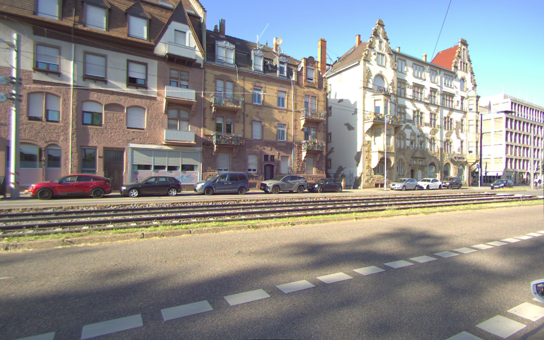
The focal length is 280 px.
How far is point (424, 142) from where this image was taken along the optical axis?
43.2 meters

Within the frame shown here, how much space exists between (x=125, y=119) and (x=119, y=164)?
3.63 metres

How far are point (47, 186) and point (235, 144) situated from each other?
47.3 feet

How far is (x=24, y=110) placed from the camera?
19.7m

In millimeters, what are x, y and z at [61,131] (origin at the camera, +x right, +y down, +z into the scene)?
(-15806, -2922, 20745)

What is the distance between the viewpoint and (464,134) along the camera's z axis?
48.9 metres

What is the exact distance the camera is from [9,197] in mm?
16464

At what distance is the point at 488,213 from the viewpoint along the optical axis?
35.0ft

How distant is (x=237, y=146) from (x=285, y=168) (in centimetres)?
636

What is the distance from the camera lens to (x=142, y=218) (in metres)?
9.35

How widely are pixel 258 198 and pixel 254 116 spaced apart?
14563mm

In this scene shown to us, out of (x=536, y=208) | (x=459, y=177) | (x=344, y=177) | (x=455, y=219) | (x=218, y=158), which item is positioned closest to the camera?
(x=455, y=219)

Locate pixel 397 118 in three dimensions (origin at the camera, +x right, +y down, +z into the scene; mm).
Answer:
(16756, -7010, 37820)

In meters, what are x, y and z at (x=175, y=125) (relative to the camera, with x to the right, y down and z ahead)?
(-8.85, -4.01, 24.97)

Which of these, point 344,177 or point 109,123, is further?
point 344,177

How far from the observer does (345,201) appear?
1620 cm

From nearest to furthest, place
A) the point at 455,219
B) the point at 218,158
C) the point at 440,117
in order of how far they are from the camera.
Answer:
the point at 455,219
the point at 218,158
the point at 440,117

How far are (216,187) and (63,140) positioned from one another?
11.8 m

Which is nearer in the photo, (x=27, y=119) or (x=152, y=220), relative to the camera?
(x=152, y=220)

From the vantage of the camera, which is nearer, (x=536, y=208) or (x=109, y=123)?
(x=536, y=208)

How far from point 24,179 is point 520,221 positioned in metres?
28.0

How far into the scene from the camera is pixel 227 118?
2728 cm

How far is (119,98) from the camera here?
2265 centimetres
